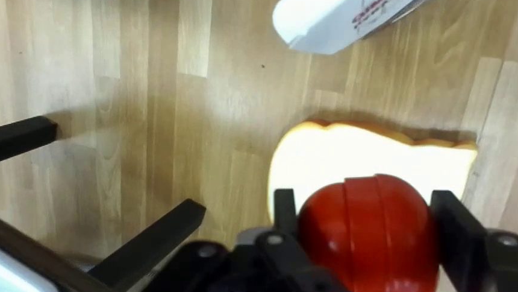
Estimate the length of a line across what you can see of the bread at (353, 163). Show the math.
True size ≈ 13.7 cm
Opposite edges: (269, 172), (476, 150)
Size in the image = √((476 - 269)² + (172 - 150)²) = 208 px
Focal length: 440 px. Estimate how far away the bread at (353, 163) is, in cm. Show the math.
Depth = focal length × true size / size in the image = 440 × 13.7 / 208 = 29.0 cm
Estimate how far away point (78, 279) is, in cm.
24.3
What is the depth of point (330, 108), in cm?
31.1
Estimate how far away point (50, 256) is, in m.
0.249
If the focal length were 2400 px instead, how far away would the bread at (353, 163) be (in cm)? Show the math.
Depth = focal length × true size / size in the image = 2400 × 13.7 / 208 = 158.1 cm
